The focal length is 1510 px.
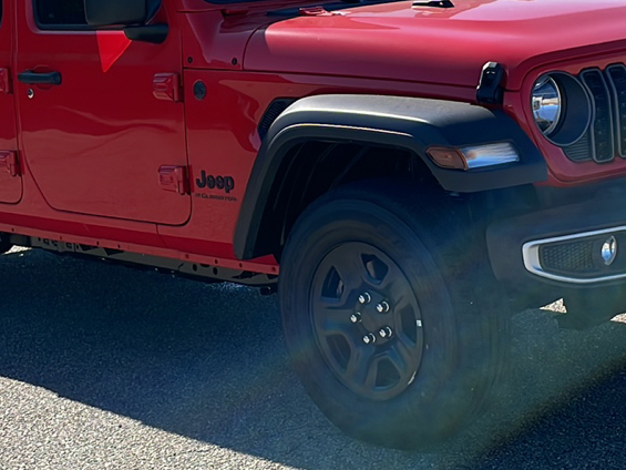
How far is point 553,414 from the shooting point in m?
5.17

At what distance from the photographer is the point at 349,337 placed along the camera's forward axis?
16.3 ft

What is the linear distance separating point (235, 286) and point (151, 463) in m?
2.54

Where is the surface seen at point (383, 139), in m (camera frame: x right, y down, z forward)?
(0.22, -0.29, 4.56)

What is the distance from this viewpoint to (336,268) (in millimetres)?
4953

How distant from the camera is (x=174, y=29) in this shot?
5433 mm

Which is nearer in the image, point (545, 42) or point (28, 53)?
point (545, 42)

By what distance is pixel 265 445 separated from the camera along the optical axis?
5131 millimetres

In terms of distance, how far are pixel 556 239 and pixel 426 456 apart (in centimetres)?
92

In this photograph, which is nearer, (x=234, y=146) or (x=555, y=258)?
(x=555, y=258)

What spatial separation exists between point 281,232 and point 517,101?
1.09m

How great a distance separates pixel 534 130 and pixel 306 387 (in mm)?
1210

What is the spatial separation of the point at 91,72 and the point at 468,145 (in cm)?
191

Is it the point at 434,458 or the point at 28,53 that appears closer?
the point at 434,458

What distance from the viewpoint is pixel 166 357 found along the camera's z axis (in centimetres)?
625

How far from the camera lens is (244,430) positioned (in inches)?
208

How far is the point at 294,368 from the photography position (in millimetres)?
5138

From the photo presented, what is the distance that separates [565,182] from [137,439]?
174 cm

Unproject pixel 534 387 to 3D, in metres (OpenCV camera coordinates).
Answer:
(0.81, 0.55, 5.47)

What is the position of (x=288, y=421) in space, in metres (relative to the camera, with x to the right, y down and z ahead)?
(-0.08, 0.66, 5.36)

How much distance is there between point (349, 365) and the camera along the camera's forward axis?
16.4ft
